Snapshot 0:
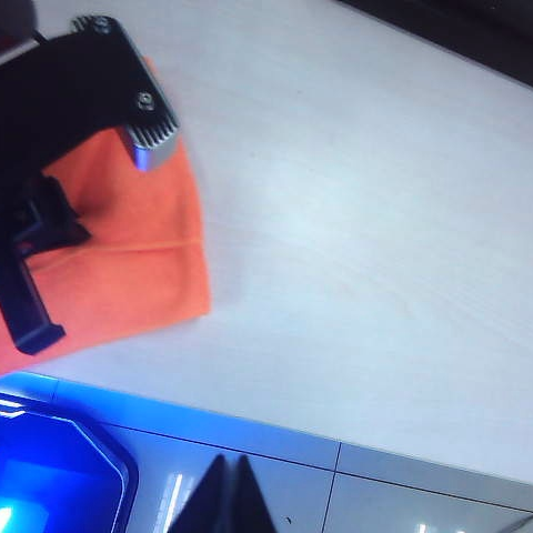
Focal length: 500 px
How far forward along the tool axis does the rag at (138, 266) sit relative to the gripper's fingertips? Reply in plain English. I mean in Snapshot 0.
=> About 21.4 cm.
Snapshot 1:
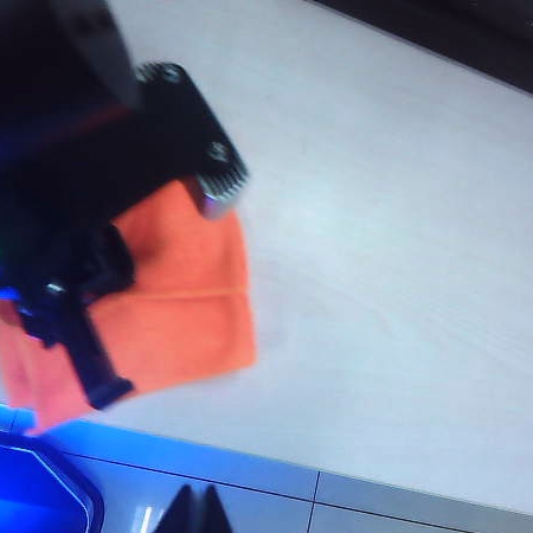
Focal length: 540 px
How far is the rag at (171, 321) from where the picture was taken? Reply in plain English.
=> 33.4 cm or so.
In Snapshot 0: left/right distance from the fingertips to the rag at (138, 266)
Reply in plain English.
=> My estimate is 8.6 cm to the left.
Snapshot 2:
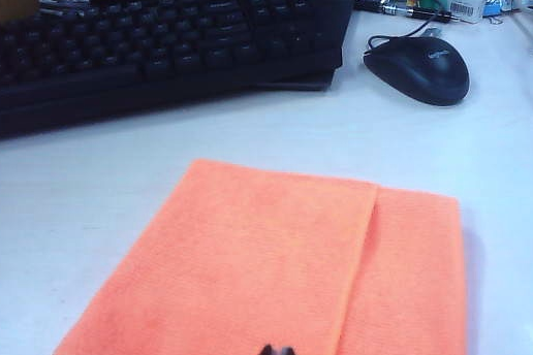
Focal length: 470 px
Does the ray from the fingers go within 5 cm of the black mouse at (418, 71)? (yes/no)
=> No
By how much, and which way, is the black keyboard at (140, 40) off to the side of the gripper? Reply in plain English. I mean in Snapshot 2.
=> Around 15.3 cm to the left.
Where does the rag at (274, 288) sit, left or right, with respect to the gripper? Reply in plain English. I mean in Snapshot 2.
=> Easy: left.
